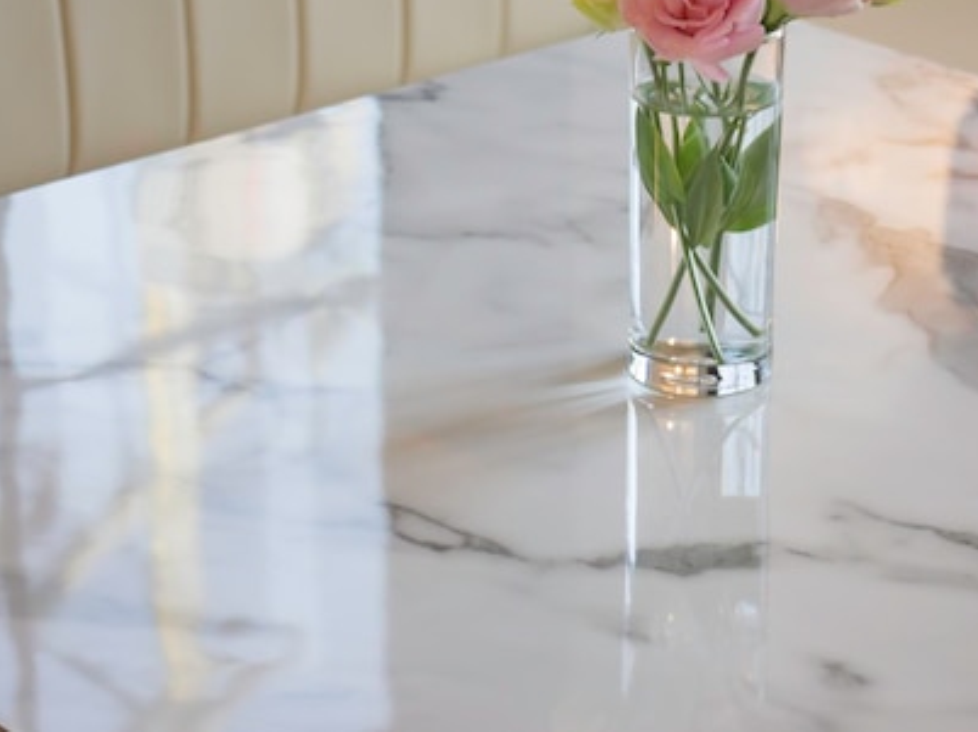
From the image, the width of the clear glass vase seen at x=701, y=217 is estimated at 0.2ft.
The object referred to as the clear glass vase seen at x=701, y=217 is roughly 0.4ft long.
